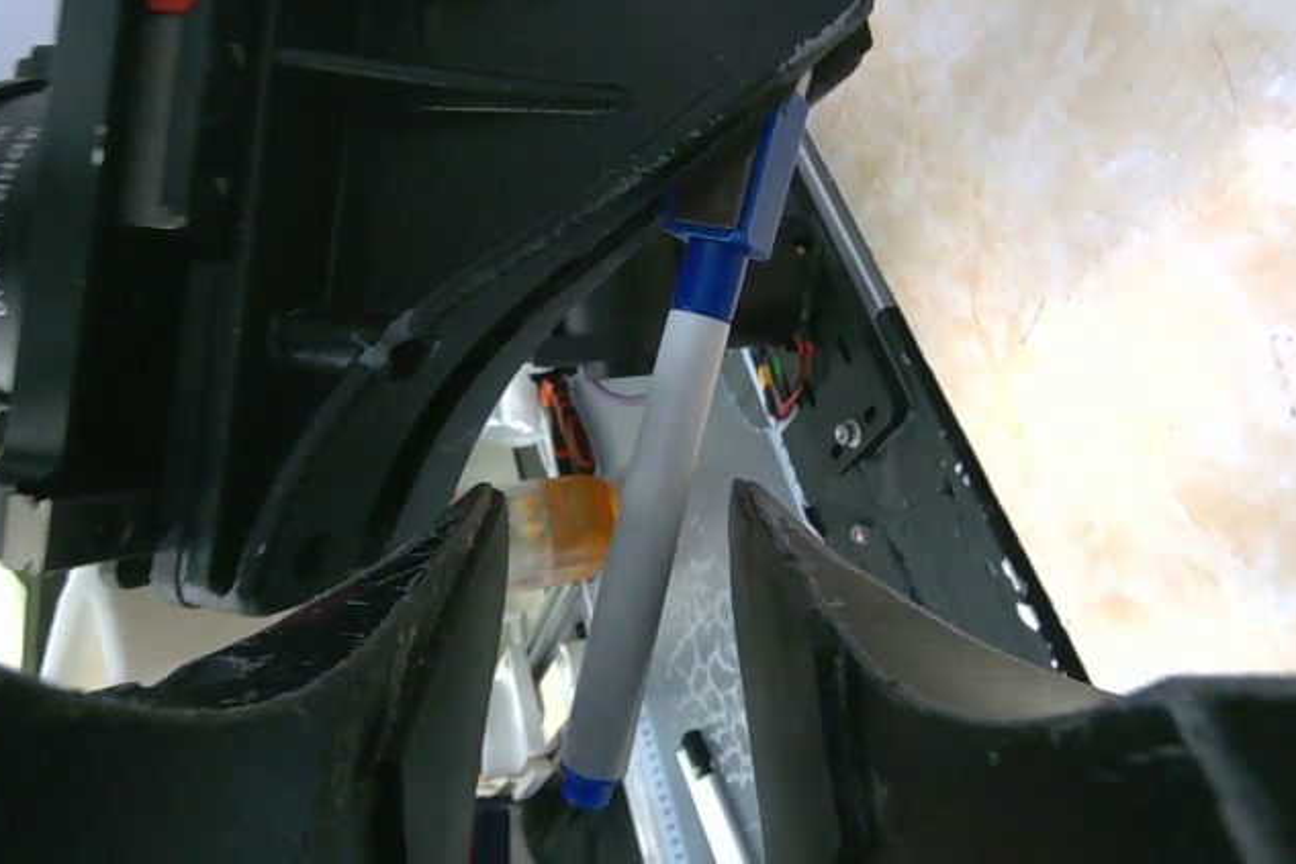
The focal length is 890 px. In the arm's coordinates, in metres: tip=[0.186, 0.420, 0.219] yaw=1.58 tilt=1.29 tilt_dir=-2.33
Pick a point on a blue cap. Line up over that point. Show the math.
Blue cap: at (585, 791)
Where the gripper would land: (618, 501)
Gap right in the image ≈ 0.028 m (as if seen from straight overhead; perspective puts the point's pixel left of the landing spot)
Gap up in the image ≈ -0.033 m
Image right, in the arm's axes = (cos(yaw), sin(yaw)) = (cos(1.58), sin(1.58)) = (-0.009, 1.000)
Image up, in the arm's axes = (-sin(yaw), cos(yaw)) = (-1.000, -0.009)
Move = gap right × image right + gap up × image up = 0.028 × (-0.009, 1.000) + (-0.033) × (-1.000, -0.009) = (0.033, 0.028) m
Target = tip + move = (0.186, 0.420) + (0.033, 0.028) = (0.219, 0.448) m
Length of the move = √(0.033² + 0.028²) = 0.043 m
Lined up before the move (within 0.02 m)? 0.043 ≥ 0.02, so no
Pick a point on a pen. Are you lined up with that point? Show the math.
Pen: at (728, 231)
Where the gripper would land: (618, 501)
Gap right in the image ≈ 0.025 m
Gap up in the image ≈ 0.045 m
Image right, in the arm's axes = (cos(yaw), sin(yaw)) = (cos(1.58), sin(1.58)) = (-0.009, 1.000)
Image up, in the arm's axes = (-sin(yaw), cos(yaw)) = (-1.000, -0.009)
Move = gap right × image right + gap up × image up = 0.025 × (-0.009, 1.000) + 0.045 × (-1.000, -0.009) = (-0.045, 0.025) m
Target = tip + move = (0.186, 0.420) + (-0.045, 0.025) = (0.141, 0.445) m
Length of the move = √((-0.045)² + 0.025²) = 0.051 m
Lined up (within 0.02 m)? 0.051 ≥ 0.02, so no
